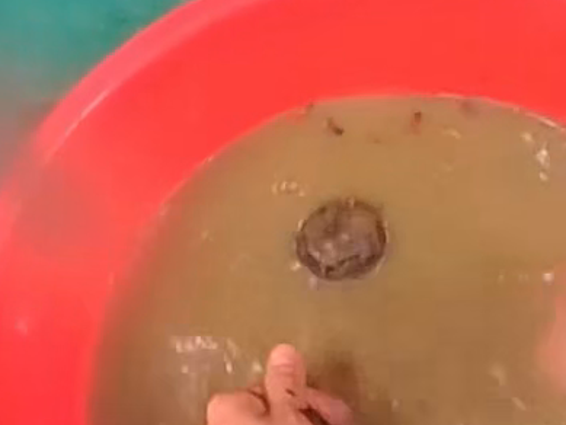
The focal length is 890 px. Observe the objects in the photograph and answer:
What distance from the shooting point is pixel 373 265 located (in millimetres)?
482

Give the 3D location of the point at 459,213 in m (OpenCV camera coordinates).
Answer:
(0.096, 0.000, 0.484)

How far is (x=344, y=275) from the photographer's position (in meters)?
0.481

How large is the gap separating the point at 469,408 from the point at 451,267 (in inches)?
2.91

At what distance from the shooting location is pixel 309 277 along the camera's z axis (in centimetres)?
48.3

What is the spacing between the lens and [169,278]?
0.464 metres

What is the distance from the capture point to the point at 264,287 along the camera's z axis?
1.571 ft

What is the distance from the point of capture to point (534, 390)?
0.455 m

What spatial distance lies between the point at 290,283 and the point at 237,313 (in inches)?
1.27

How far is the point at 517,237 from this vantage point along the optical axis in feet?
1.556

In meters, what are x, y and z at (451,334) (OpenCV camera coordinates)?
(0.090, 0.064, 0.472)

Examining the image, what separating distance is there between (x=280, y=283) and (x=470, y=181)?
118 mm

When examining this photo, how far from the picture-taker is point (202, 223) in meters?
0.474

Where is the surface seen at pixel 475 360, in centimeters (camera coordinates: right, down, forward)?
(10.1, 7.7, 46.7)

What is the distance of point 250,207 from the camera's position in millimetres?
484

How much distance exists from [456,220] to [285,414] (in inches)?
5.88

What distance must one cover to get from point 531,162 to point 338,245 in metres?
0.115

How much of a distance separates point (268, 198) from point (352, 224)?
4.8cm
